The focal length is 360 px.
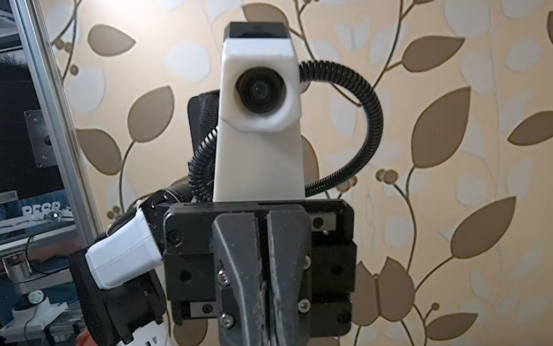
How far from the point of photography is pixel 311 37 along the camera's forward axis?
26.38 inches

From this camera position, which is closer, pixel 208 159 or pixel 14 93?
pixel 208 159

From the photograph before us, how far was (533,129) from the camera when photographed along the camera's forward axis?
683 millimetres

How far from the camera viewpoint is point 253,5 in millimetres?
665

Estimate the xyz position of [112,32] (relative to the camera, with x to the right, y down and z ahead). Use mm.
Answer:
(-294, -232, 678)

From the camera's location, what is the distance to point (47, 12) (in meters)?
0.676

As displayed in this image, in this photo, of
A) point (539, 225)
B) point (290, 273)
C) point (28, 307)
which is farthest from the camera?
point (28, 307)

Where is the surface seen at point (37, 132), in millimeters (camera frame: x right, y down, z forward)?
(-515, -78, 791)

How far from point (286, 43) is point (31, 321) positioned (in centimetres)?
138.9

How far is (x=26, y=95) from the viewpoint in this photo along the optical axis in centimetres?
77.5

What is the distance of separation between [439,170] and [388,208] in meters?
0.115

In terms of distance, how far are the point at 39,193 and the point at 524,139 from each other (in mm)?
1002

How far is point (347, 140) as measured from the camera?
690mm

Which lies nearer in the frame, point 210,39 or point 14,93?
point 210,39

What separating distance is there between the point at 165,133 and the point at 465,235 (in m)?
0.618

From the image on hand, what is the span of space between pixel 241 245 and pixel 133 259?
0.880ft

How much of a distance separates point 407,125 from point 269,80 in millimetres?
588

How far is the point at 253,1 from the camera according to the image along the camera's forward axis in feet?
2.180

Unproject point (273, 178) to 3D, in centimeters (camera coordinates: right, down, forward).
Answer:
(-0.1, 0.4, 18.9)

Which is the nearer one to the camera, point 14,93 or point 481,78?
point 481,78

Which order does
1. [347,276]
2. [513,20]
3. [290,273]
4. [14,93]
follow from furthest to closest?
[14,93] → [513,20] → [347,276] → [290,273]

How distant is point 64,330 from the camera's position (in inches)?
45.98

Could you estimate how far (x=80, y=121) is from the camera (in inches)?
27.55
